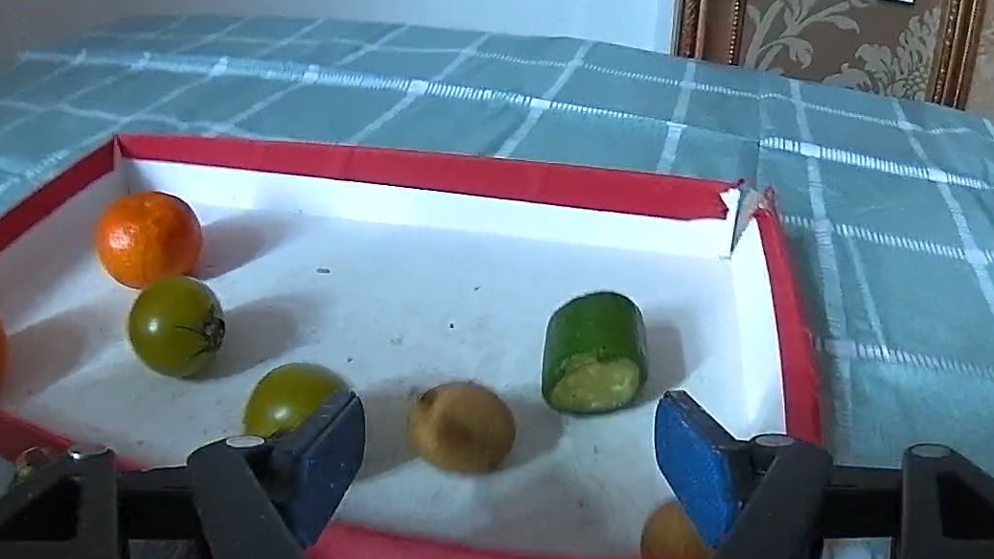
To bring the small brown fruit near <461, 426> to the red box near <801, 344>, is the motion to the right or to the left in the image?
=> Right
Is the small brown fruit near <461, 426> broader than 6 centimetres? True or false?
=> False
